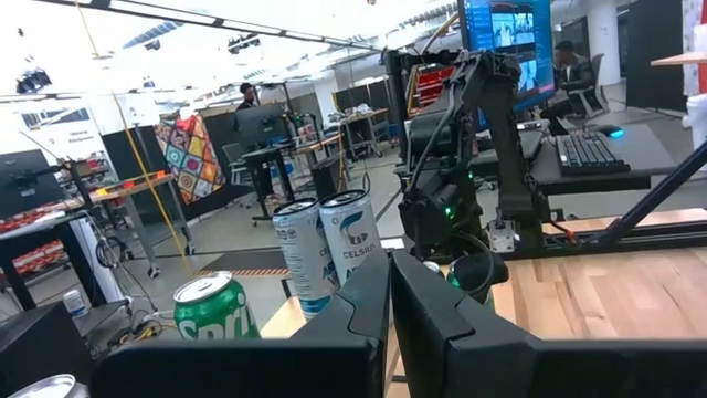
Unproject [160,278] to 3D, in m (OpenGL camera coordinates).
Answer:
(-1.984, -0.767, -3.600)

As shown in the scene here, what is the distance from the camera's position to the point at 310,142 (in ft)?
16.706

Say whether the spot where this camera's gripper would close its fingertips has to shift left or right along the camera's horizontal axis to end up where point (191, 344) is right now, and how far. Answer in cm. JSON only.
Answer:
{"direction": "left", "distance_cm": 2.6}

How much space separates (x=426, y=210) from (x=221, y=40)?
5.438 metres

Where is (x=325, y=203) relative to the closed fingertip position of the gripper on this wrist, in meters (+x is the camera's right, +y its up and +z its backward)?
(-0.044, 0.017, -0.281)

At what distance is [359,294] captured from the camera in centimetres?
7.4

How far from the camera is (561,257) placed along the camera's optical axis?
2.405ft

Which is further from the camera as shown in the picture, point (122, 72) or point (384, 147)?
point (384, 147)

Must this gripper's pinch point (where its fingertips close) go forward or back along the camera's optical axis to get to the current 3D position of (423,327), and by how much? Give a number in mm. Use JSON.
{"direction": "back", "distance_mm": 39}

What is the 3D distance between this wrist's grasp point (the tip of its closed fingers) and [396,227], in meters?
3.352

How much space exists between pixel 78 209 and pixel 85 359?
1260 millimetres

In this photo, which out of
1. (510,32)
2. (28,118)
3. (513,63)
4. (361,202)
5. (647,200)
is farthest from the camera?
(28,118)

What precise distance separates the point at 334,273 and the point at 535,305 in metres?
0.394

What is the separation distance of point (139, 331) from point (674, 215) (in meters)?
3.091

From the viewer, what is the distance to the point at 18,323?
1.904 meters

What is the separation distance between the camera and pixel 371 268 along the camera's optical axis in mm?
89

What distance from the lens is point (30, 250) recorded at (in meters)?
2.578

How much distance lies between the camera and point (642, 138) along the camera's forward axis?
3.701 ft

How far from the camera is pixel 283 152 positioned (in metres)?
4.547

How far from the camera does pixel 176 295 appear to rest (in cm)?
32.8

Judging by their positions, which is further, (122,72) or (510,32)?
(122,72)

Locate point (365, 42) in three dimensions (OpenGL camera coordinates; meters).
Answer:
(0.130, 2.466, -5.513)

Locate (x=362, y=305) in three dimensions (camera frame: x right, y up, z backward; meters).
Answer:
(0.001, -0.020, -0.069)

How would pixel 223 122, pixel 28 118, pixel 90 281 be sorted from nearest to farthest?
pixel 90 281
pixel 28 118
pixel 223 122

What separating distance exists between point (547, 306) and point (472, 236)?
24.0 centimetres

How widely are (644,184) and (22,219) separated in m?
3.568

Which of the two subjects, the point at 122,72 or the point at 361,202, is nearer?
the point at 361,202
